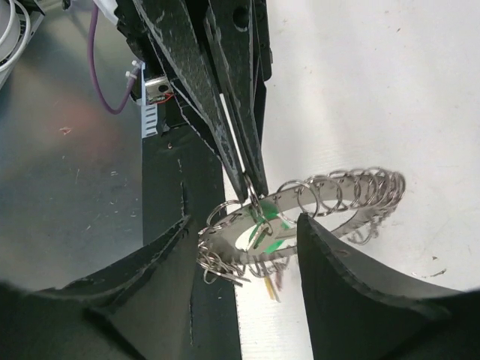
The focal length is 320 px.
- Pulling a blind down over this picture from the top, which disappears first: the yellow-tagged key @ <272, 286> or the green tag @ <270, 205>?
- The green tag.
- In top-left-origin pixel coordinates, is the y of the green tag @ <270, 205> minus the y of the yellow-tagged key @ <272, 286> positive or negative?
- Negative.
